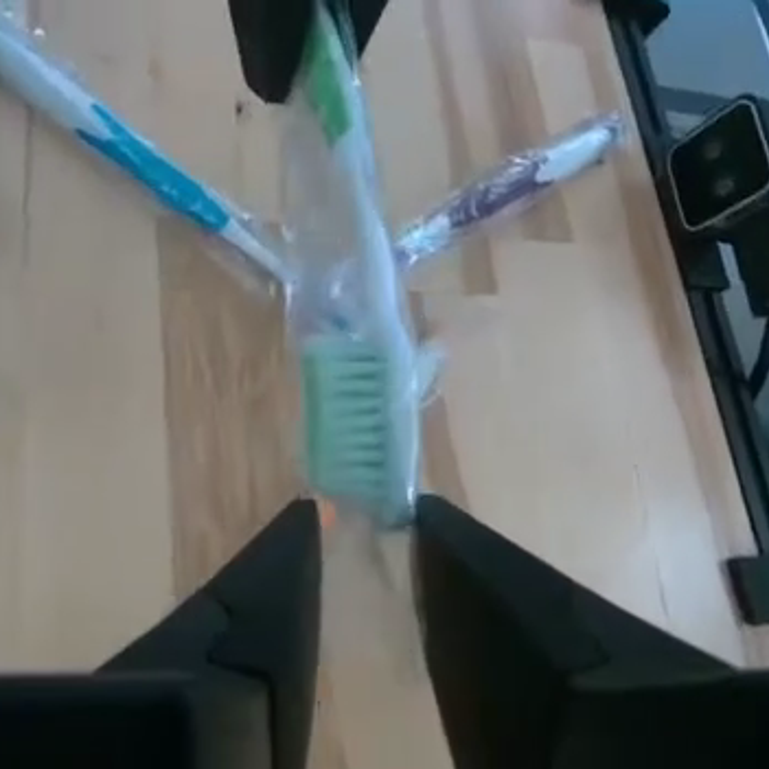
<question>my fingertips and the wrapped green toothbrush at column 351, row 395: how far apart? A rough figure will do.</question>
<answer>2 centimeters</answer>
